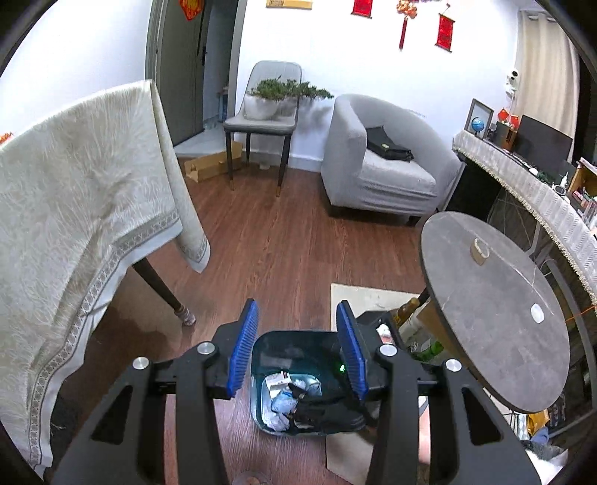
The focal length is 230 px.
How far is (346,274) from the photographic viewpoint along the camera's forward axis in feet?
3.199

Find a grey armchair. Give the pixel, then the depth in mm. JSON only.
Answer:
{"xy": [380, 164], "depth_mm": 1058}

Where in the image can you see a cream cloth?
(75, 209)

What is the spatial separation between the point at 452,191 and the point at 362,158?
0.956m

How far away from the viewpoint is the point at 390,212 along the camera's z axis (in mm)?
1197

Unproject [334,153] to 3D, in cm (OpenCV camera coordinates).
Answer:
(19.9, -48.8, 112.1)

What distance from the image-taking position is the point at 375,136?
48.99 inches

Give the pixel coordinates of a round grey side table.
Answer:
(497, 310)

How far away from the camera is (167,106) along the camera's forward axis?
1618 mm

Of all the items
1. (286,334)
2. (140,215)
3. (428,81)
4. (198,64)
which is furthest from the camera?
(198,64)

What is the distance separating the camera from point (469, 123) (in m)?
1.213

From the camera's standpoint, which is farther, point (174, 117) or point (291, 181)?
point (174, 117)

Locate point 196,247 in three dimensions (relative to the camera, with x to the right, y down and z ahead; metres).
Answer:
(-0.224, 0.000, 0.479)

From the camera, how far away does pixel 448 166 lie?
994 millimetres

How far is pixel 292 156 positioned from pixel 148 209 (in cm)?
150.1

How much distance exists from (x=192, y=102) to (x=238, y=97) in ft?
3.435

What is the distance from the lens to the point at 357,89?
1.271 metres

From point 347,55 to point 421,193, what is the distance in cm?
105.4

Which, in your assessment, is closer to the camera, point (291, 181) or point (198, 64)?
point (291, 181)

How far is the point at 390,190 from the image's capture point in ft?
3.556
